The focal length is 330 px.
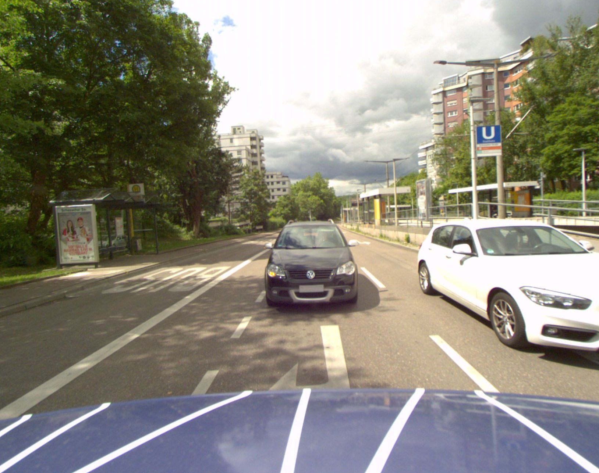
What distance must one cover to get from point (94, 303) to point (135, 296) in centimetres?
84

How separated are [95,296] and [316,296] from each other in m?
6.08

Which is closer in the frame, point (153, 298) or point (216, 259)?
point (153, 298)

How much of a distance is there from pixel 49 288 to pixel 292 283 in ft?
24.1

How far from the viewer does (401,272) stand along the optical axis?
9.84m

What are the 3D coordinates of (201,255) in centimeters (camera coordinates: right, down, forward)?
(-473, 93, 1647)

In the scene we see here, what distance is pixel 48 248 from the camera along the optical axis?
49.9 feet

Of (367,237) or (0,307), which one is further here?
(367,237)

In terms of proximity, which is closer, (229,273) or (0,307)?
(0,307)

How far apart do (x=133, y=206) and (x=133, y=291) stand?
704cm

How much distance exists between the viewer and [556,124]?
132 ft

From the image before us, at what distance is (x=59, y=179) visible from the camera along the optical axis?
17522mm

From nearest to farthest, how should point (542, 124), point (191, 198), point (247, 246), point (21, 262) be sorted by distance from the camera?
point (21, 262), point (247, 246), point (191, 198), point (542, 124)

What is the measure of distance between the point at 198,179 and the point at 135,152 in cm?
1441

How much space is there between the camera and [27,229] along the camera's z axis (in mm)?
17505

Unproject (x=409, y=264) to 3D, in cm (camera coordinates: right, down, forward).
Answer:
(373, 95, 1127)

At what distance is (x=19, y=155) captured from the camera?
1234 cm

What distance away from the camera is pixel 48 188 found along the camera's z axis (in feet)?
54.0

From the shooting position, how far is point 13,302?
7.48 metres

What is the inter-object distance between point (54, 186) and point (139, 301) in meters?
12.6

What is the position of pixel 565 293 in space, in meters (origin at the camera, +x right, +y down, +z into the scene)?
(2.72, 0.58, 3.38)

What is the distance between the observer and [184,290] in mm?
8529

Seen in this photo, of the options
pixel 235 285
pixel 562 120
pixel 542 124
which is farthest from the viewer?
pixel 542 124
